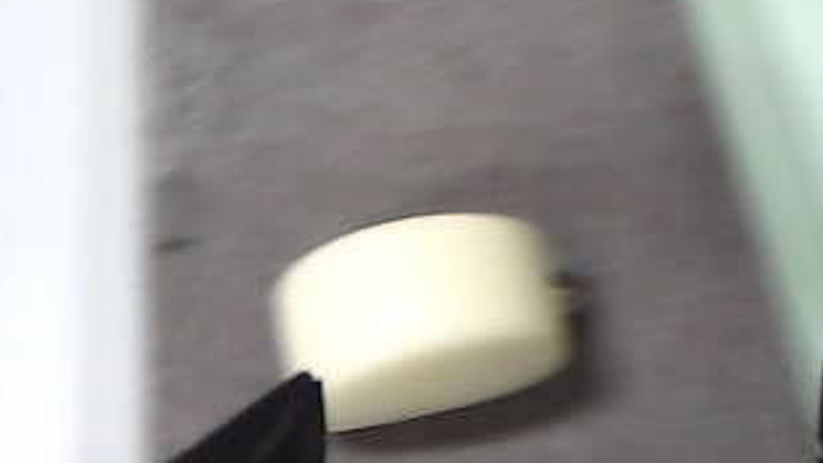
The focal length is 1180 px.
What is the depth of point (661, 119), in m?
0.324
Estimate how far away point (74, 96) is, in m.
0.324
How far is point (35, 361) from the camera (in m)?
0.284
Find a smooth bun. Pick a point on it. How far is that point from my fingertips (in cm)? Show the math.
Where the fingertips would meet: pixel (579, 409), depth ≈ 12.3 cm
Smooth bun: pixel (424, 316), depth ≈ 25.1 cm
Forward = object depth − fingertip depth = 25.1 − 12.3 = 12.8 cm
Right of the fingertips ≈ -3.2 cm
Down from the fingertips ≈ 1.1 cm
Total distance = √(forward² + right² + down²) = √(12.8² + (-3.2)² + 1.1²) = 13.2 cm
